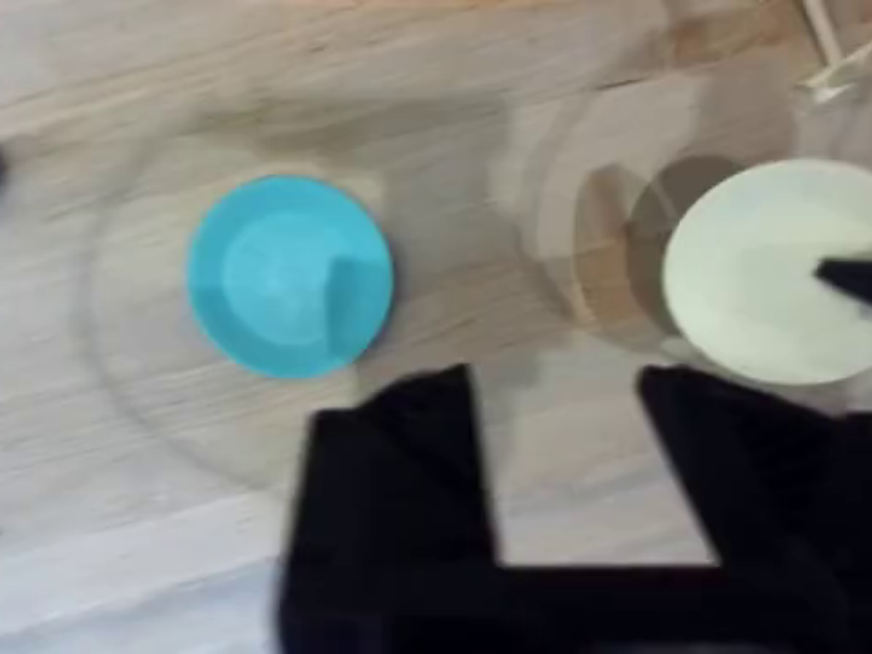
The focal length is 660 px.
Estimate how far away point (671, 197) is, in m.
0.40
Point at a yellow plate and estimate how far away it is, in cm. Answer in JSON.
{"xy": [783, 269], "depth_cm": 32.6}
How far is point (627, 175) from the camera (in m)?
0.39
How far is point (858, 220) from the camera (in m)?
0.31
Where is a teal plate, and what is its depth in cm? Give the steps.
Position in the image: (289, 275)
Edges: (186, 276), (395, 276)
Span in pixels = 395 - 186 = 209 px
Actual span ≈ 11.7 cm
Depth = focal length · actual span / span in pixels = 660 · 11.7 / 209 = 36.9 cm
